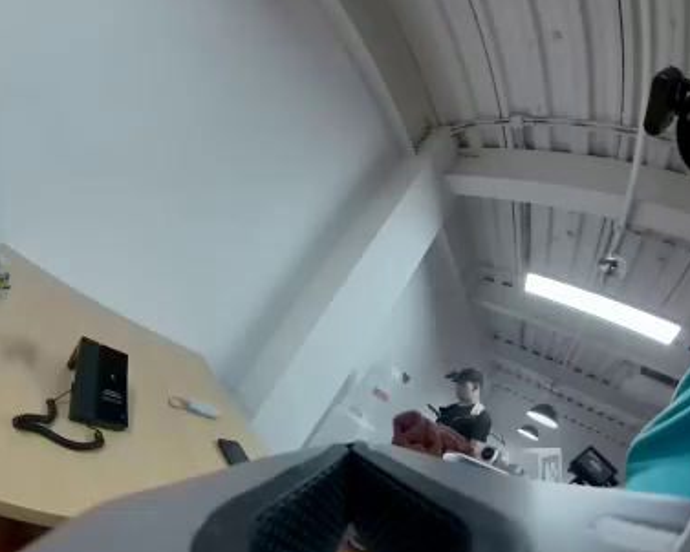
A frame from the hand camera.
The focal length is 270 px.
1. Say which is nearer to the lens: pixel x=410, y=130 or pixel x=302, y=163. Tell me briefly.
Pixel x=302, y=163, by the look of it.
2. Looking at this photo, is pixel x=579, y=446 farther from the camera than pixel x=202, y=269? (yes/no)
yes
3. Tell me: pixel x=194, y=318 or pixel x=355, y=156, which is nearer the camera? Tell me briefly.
pixel x=194, y=318
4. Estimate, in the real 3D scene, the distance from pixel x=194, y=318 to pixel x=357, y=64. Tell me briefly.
It comes to 1.63 m.
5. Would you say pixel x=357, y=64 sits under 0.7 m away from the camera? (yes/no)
no
